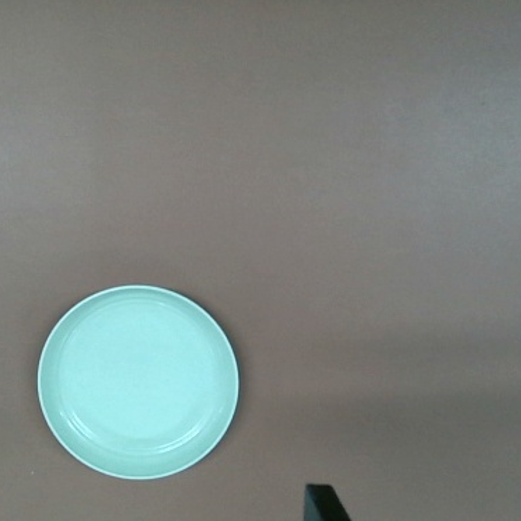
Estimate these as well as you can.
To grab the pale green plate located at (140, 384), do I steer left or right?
left
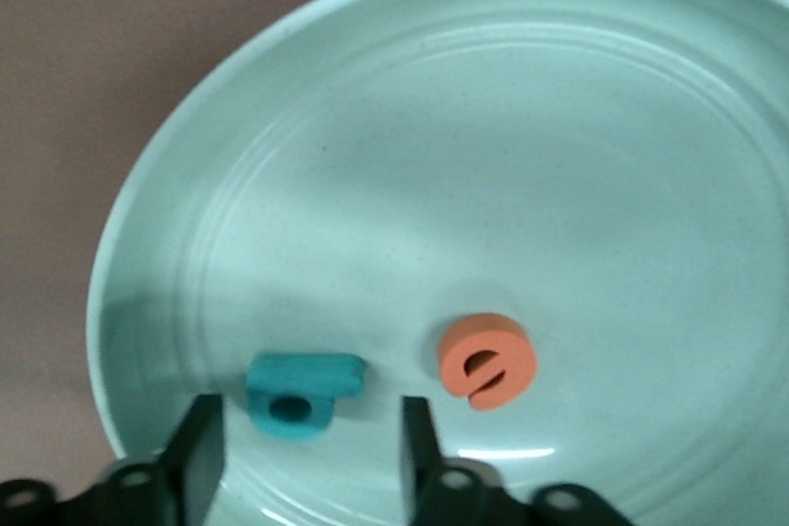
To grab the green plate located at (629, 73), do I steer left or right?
right
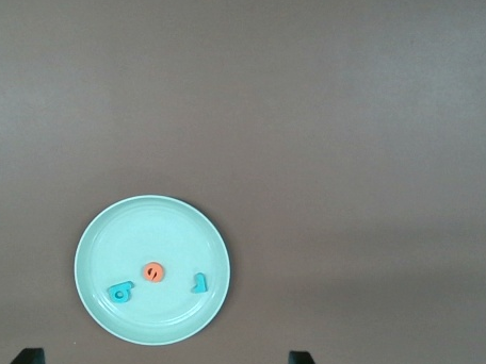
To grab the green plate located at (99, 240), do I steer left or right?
left
